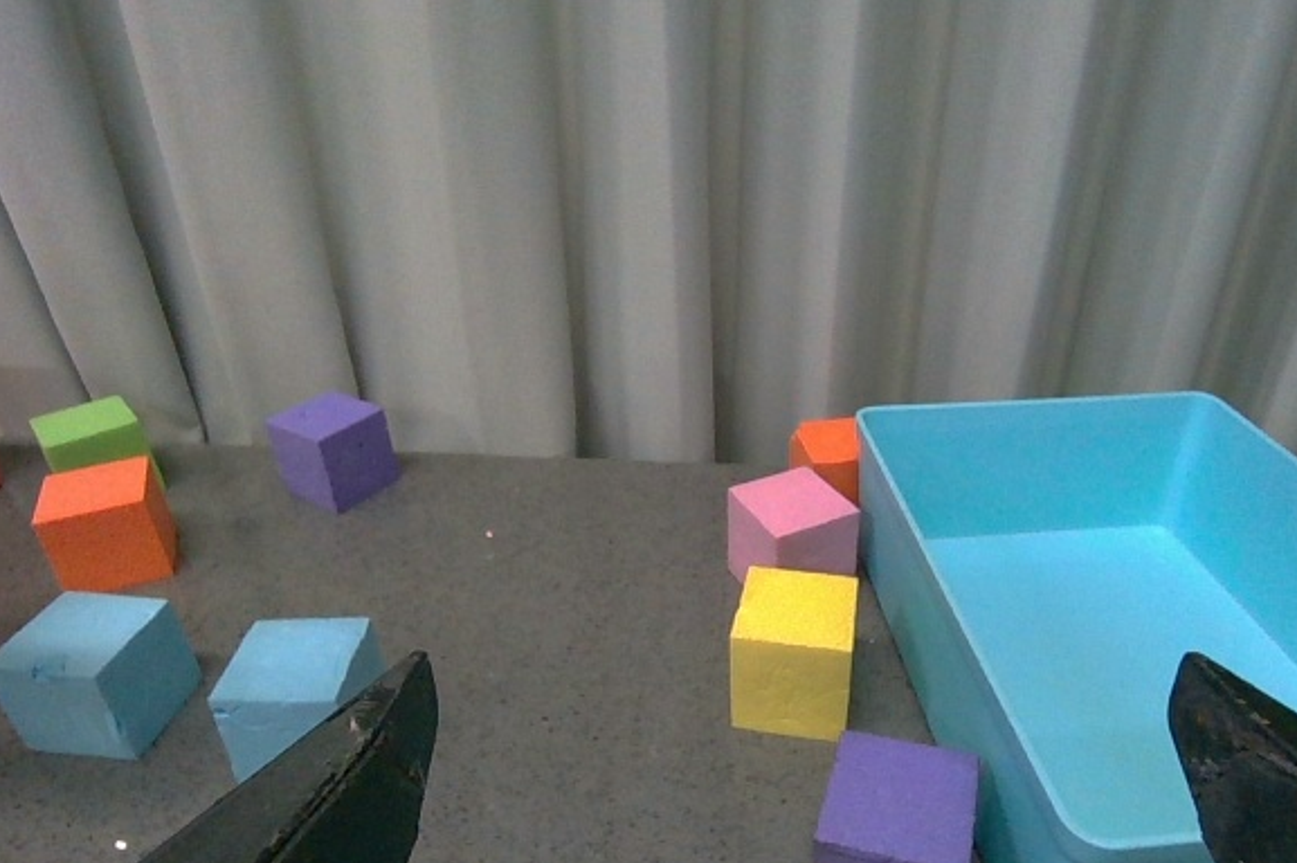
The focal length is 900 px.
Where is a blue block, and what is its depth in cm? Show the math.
Pixel: (97, 673)
Opposite edges: (88, 754), (101, 595)
Size in the image = sqrt((101 - 88)^2 + (754 - 595)^2) = 160 px
Physical size: about 8.0 cm
Depth = focal length * physical size / size in the image = 900 * 8.0 / 160 = 45.0 cm
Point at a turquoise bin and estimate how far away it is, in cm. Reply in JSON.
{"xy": [1062, 544], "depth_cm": 60.0}
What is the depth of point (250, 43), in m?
0.56
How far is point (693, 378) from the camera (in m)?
0.68
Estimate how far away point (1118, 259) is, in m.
0.66
